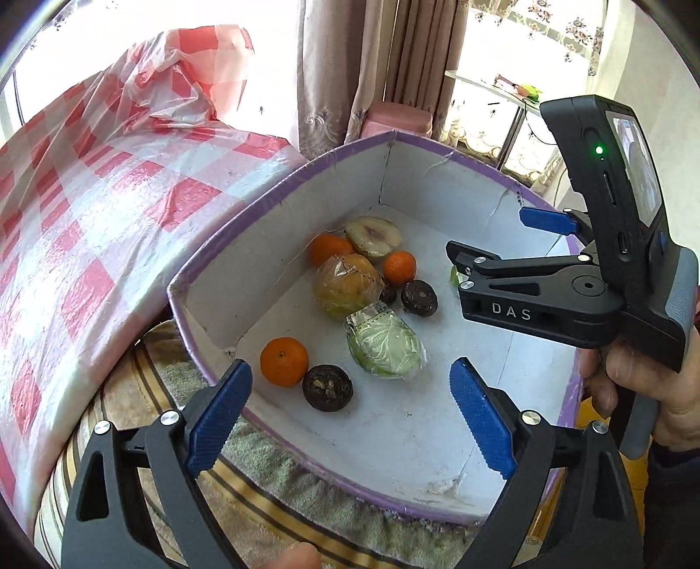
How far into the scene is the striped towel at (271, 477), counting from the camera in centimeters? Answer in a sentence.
I'd say 10.2 centimetres.
